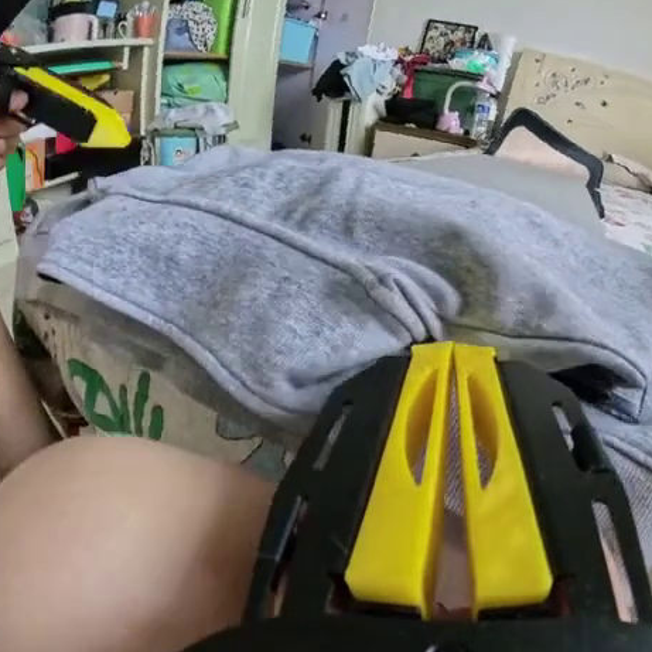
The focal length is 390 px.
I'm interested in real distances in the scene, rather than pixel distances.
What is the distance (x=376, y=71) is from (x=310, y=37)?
102.4 centimetres

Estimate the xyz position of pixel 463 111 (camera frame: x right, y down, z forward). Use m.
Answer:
(0.725, -1.283, 2.059)

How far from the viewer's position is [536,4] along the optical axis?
185.5cm

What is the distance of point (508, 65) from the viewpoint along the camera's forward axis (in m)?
2.070

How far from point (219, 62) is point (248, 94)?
0.293 m

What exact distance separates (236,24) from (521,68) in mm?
1814

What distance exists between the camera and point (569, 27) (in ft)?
5.888

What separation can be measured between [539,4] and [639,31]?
672mm

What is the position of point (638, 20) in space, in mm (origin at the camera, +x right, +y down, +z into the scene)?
(1706, -1987, 1502)

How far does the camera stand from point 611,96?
69.68 inches

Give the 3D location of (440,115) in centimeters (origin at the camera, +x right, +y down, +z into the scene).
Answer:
(59.3, -123.9, 207.9)

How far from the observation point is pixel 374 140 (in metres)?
2.320

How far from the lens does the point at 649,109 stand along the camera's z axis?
165.3 centimetres

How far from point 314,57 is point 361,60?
102.3 centimetres

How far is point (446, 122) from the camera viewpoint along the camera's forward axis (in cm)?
205.8

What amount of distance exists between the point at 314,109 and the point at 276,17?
0.836 meters

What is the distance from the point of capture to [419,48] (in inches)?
95.20

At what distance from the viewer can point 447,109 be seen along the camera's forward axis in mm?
2044
